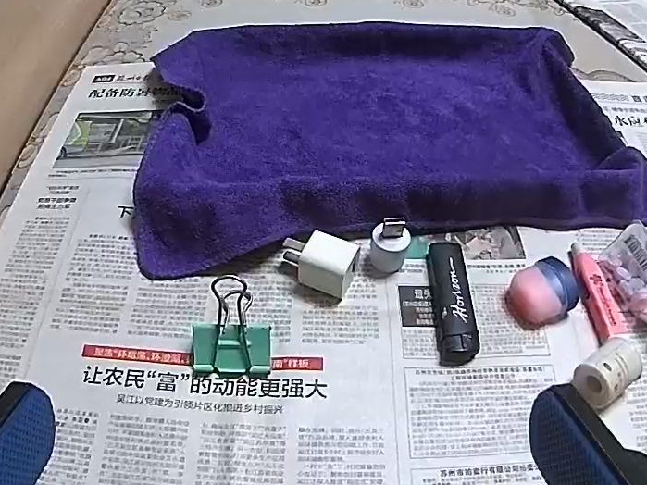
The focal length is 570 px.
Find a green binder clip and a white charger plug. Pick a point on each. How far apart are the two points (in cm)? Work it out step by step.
Green binder clip: at (231, 333), depth ≈ 29.4 cm
White charger plug: at (329, 266), depth ≈ 31.5 cm
Offset in the image plane ≈ 6.2 cm
Depth offset = 31.5 - 29.4 = 2.1 cm
Total distance = sqrt(offset in the image plane^2 + depth offset^2) = sqrt(6.2^2 + 2.1^2) = 6.5 cm
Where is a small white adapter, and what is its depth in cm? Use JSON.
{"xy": [389, 245], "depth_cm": 32.9}
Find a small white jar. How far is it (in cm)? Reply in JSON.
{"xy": [606, 372], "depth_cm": 26.1}
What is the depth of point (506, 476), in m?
0.253
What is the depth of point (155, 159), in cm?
36.1
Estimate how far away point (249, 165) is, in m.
0.403
